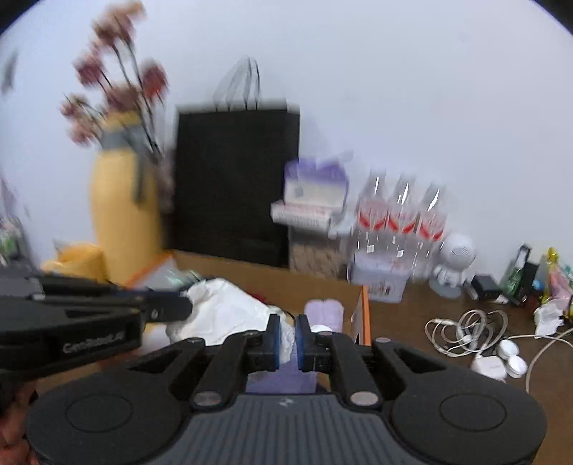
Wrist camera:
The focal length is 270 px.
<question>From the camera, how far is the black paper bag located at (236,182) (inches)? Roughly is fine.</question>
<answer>19 inches</answer>
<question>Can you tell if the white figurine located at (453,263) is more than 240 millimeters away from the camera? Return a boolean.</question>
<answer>true</answer>
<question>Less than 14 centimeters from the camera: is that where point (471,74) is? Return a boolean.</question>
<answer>false</answer>
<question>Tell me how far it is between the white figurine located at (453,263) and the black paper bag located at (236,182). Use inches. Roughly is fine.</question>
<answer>18 inches</answer>
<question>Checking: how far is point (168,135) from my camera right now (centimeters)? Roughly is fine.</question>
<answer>55 centimeters</answer>
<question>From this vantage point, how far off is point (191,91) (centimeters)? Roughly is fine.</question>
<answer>51 centimeters</answer>
